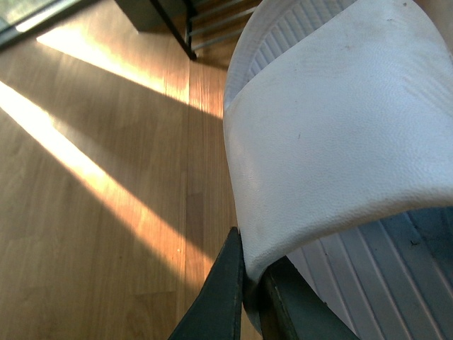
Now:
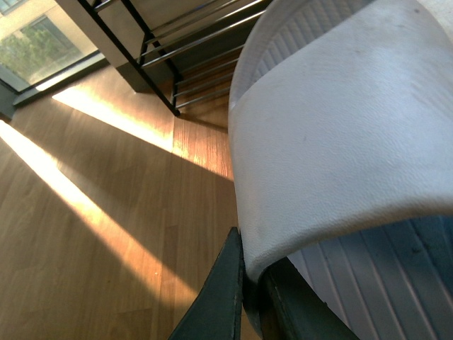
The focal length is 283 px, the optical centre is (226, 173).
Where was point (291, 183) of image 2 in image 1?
moved
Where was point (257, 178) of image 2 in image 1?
moved
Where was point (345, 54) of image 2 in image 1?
moved
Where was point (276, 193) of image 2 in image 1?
moved
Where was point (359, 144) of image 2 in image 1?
moved
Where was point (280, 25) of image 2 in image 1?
moved
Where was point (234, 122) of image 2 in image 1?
moved
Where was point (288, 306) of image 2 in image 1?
on the gripper
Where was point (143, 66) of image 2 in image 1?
out of view
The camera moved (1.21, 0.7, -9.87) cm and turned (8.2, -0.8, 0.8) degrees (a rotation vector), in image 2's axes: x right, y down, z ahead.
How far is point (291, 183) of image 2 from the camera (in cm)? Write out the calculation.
In image 1: it moved, so can't triangulate
Depth by eye ≈ 7.1 cm
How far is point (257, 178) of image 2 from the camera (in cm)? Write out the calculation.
In image 1: it moved, so can't triangulate
Depth by eye ≈ 8.1 cm
